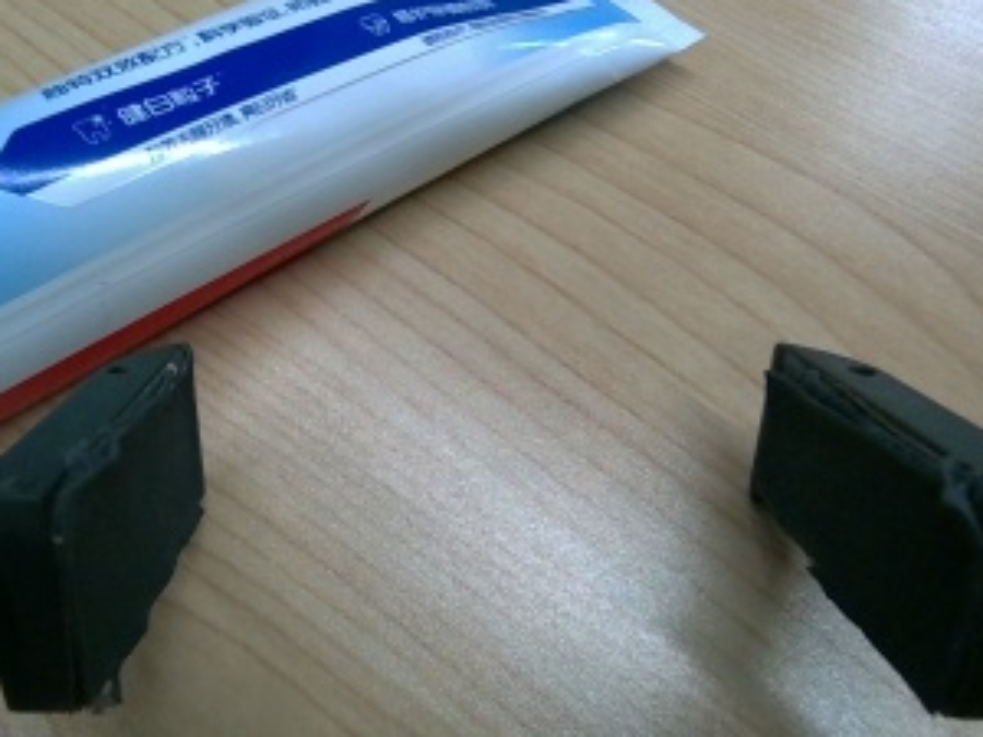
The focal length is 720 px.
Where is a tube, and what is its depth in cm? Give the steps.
Pixel: (129, 162)
Edge pixels: (85, 70), (212, 303)
Size in pixels = √((212 − 85)² + (303 − 70)²) = 265 px
Physical size ≈ 3.8 cm
Distance = focal length × physical size / size in pixels = 720 × 3.8 / 265 = 10.3 cm
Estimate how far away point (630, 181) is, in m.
0.131
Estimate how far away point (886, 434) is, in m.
0.067
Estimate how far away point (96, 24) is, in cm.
15.4
